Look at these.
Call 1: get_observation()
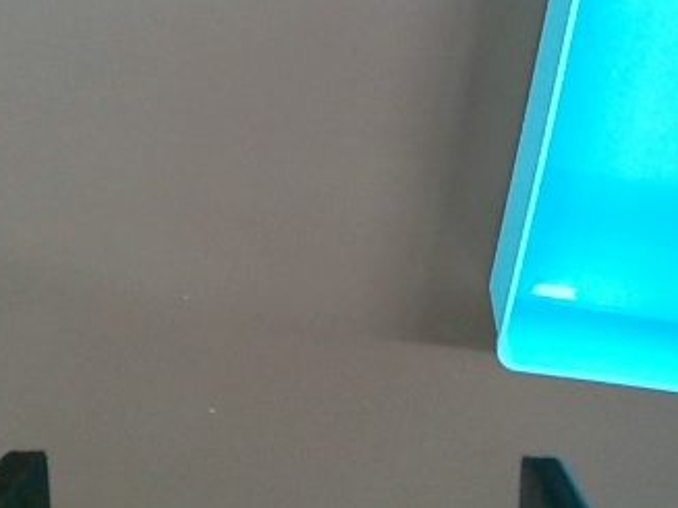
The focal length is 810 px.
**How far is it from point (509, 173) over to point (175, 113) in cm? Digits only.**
24.5

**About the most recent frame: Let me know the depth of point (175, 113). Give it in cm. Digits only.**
57.2

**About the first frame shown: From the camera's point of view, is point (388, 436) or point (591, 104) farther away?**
point (388, 436)

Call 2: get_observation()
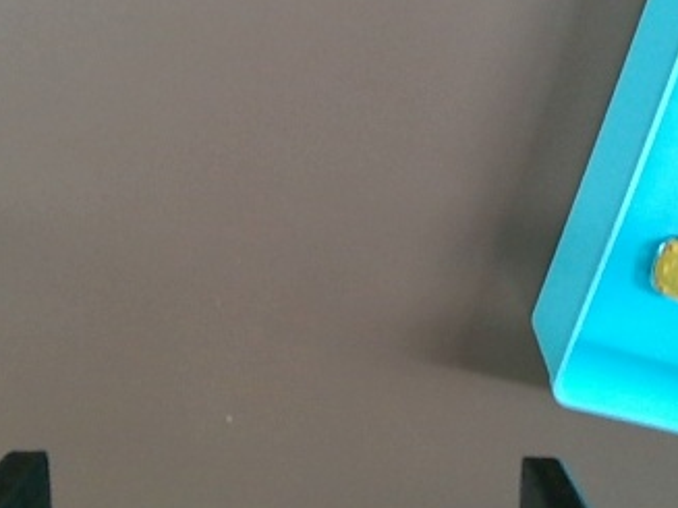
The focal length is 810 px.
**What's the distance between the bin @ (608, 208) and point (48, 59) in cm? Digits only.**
38.6

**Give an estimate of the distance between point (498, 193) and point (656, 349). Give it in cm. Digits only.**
17.7

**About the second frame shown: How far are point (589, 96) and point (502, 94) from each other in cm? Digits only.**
6.3

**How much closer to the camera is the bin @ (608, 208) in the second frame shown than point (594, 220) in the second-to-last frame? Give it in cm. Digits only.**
10.2

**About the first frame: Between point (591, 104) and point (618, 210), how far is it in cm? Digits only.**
8.2

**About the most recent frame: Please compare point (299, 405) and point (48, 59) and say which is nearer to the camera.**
point (48, 59)

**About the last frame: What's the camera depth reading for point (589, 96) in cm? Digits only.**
56.3

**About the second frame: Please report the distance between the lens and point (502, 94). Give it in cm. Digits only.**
56.1

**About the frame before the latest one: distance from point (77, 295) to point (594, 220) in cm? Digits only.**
39.3

